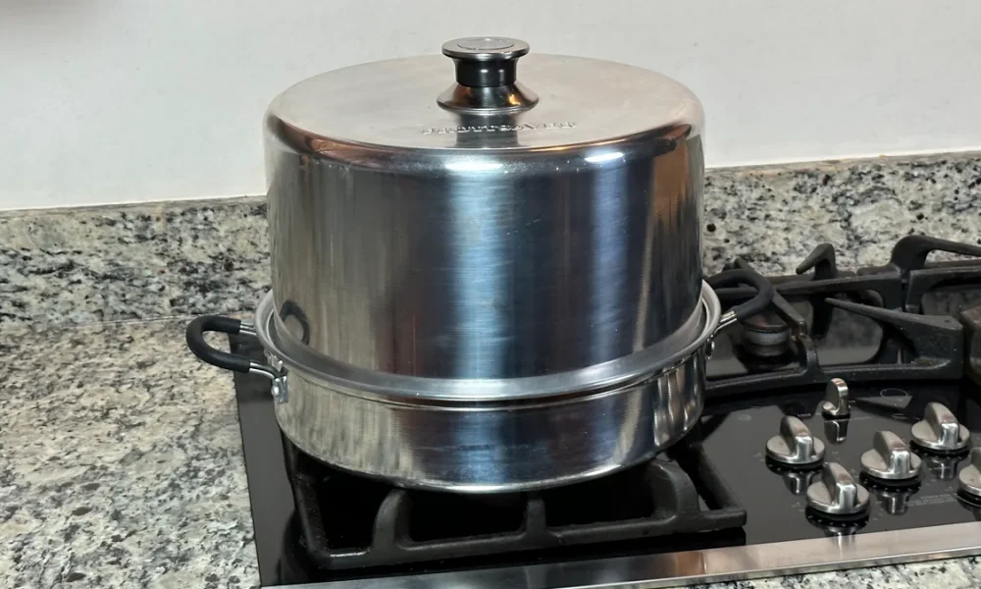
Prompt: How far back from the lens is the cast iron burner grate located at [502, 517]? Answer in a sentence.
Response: Seen from the camera, the cast iron burner grate located at [502, 517] lies at a depth of 1.132m.

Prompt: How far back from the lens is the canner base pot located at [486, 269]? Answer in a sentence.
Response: Seen from the camera, the canner base pot located at [486, 269] lies at a depth of 1.045m.

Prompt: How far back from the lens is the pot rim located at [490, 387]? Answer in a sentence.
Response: Seen from the camera, the pot rim located at [490, 387] lies at a depth of 1.067m.

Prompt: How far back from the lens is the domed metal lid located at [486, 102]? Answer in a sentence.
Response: Seen from the camera, the domed metal lid located at [486, 102] lies at a depth of 1.114m.

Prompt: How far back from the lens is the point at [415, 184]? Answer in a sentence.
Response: Seen from the camera, the point at [415, 184] lies at a depth of 1.038m.

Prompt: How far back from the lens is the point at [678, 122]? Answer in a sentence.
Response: Seen from the camera, the point at [678, 122] lies at a depth of 1.103m.

